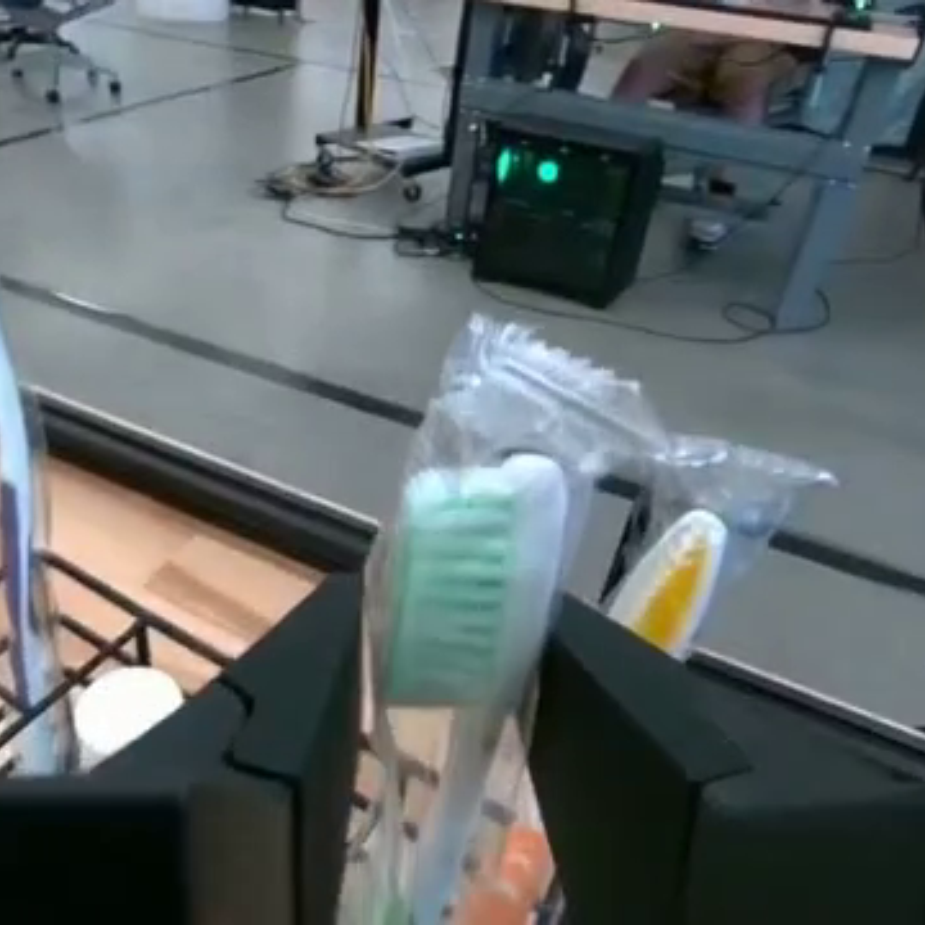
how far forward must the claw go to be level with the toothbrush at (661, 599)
1.9 cm more.
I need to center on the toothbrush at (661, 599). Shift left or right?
Right!
